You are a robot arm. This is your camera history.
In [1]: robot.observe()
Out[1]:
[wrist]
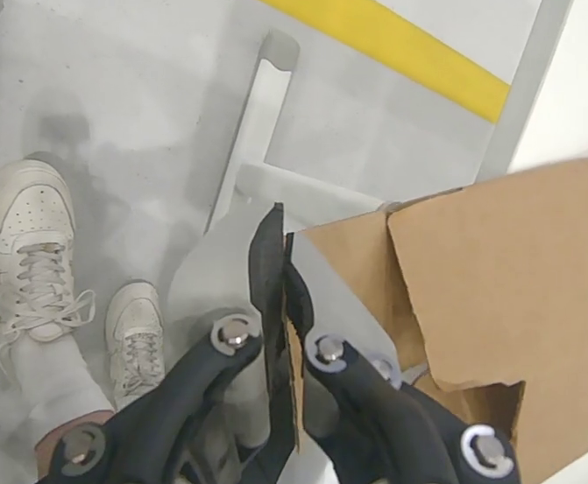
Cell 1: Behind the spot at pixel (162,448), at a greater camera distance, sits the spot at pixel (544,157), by 11.3cm.
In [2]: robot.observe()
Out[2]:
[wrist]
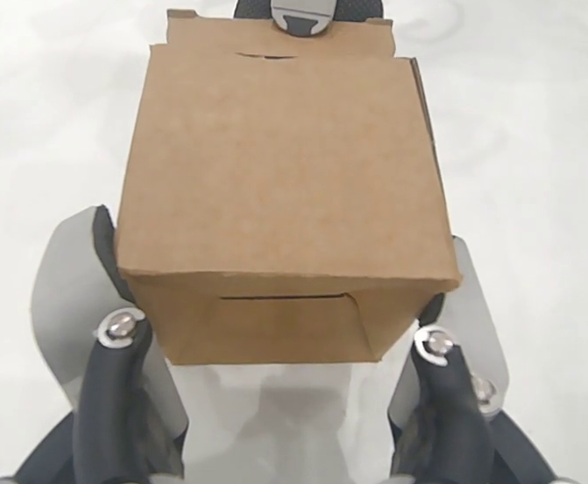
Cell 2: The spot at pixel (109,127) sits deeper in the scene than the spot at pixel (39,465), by 13.5cm.
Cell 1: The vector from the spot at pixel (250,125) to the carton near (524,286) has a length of 62.2cm.
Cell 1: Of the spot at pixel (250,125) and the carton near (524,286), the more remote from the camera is the spot at pixel (250,125).
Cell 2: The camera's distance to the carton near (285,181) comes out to 10.2cm.
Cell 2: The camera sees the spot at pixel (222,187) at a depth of 10.0cm.
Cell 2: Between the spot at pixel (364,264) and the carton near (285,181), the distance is 2.8cm.
